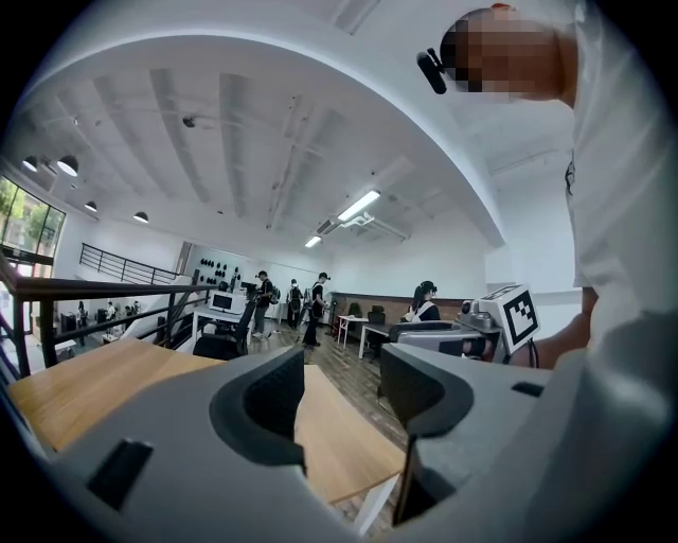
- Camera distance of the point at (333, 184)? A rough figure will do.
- 10 feet.
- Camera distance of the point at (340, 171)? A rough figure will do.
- 9 feet.
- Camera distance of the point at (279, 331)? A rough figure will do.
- 14 feet.
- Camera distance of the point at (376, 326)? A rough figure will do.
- 11 feet.
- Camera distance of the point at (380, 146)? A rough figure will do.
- 7 feet.
